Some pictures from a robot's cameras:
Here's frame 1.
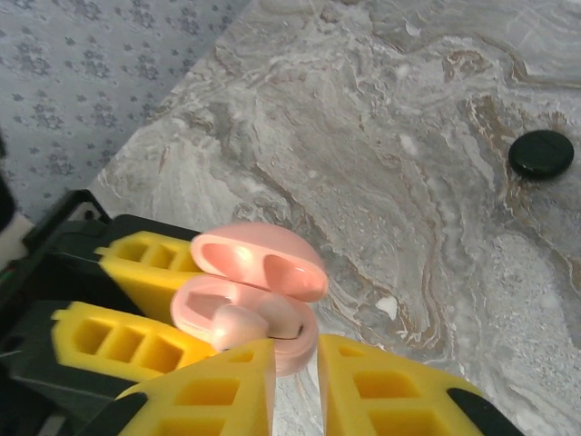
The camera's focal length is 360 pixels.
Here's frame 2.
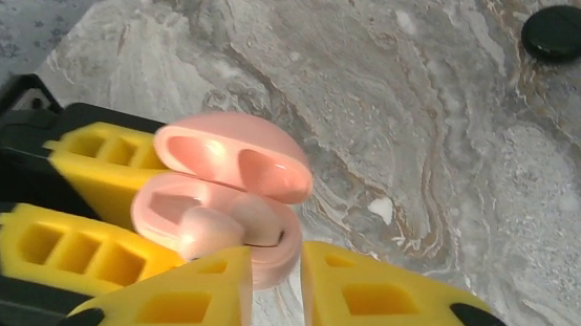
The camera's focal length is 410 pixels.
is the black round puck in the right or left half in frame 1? Right
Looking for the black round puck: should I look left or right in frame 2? Right
